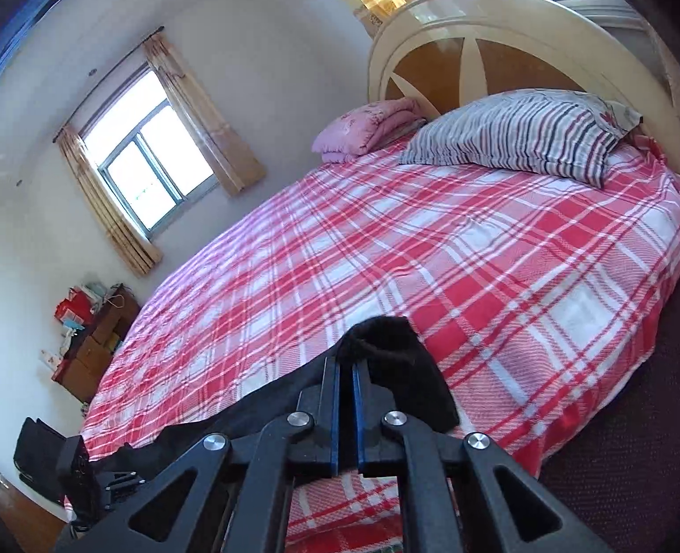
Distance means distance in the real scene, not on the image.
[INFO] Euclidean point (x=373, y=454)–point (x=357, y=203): 0.665 meters
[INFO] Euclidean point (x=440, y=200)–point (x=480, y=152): 0.166 meters
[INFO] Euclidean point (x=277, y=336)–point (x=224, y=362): 0.132 meters
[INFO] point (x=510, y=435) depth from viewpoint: 0.120 meters
